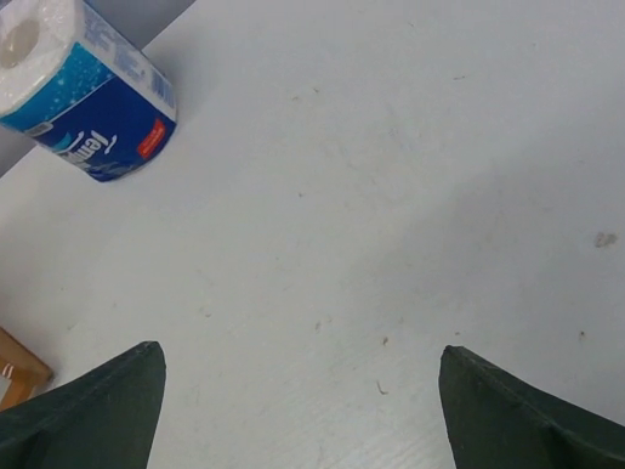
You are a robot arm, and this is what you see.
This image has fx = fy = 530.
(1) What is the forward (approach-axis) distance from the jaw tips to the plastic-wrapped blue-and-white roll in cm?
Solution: 25.5 centimetres
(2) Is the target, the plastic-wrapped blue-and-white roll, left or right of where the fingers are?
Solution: left
